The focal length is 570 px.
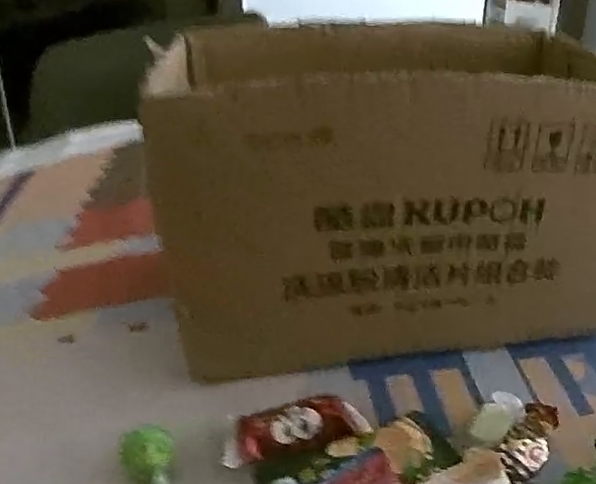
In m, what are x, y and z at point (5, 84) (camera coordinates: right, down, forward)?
(-0.906, -0.532, 1.538)

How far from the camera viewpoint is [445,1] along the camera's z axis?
1.340 metres

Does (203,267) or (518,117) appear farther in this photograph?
(203,267)

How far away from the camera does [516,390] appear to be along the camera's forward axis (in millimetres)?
262

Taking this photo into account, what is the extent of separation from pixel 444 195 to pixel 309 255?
6.3 centimetres

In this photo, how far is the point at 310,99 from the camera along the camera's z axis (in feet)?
0.692

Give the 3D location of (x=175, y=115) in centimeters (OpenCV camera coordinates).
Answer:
(-4.8, -4.9, 21.1)

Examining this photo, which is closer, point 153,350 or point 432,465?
point 432,465

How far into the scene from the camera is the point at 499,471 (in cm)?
18.2

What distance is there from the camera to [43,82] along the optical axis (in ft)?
2.563

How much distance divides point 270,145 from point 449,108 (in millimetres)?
70

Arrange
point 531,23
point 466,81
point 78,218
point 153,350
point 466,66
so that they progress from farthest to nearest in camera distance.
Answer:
point 531,23, point 78,218, point 466,66, point 153,350, point 466,81

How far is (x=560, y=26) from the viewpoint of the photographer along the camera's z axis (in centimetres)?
314.8

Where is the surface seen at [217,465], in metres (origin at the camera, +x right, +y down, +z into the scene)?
(-0.039, 0.097, 0.241)

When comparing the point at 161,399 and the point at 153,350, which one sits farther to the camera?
the point at 153,350

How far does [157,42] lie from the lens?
0.780 m

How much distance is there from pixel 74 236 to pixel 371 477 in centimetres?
34.7

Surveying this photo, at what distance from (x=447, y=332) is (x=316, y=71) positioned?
0.180 meters

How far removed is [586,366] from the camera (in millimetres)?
272

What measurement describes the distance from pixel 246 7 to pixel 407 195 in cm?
125.2

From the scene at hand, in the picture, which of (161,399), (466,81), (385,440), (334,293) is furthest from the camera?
(161,399)

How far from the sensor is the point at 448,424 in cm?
24.8

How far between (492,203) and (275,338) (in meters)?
0.118
